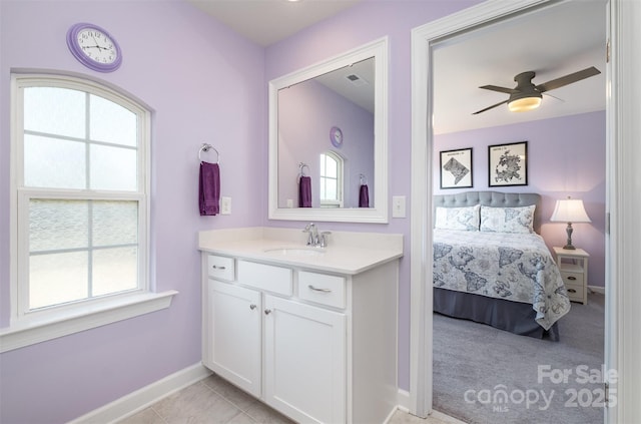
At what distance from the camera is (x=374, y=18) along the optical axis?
174 cm

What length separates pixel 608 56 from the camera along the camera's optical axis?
3.60 ft

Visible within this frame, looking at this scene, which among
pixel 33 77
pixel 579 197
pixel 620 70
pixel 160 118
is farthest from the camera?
pixel 579 197

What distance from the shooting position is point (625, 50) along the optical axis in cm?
92

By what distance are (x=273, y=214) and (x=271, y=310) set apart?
94 centimetres

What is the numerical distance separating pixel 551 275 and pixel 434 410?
1.70 meters

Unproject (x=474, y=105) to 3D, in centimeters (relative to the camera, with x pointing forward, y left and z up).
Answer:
(371, -204, 141)

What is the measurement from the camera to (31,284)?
1.33 m

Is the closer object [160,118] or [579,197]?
[160,118]

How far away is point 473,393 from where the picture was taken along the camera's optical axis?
1.77 m

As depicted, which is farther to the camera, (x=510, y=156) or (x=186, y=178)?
(x=510, y=156)

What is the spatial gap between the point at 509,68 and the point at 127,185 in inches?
134

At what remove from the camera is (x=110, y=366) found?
5.00ft

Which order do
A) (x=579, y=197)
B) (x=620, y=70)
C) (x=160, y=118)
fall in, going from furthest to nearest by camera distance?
(x=579, y=197), (x=160, y=118), (x=620, y=70)

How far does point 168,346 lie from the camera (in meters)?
1.77

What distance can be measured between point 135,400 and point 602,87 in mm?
5099

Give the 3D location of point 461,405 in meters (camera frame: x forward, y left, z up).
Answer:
(1.66, -0.84, -1.15)

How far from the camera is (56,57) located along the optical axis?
4.37 ft

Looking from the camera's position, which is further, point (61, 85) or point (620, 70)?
point (61, 85)

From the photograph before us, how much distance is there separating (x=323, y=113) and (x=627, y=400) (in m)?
2.05

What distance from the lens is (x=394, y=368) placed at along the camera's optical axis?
5.27 ft

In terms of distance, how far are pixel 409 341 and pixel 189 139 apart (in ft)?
6.11

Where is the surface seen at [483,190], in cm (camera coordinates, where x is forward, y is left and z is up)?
(468, -272, 35)
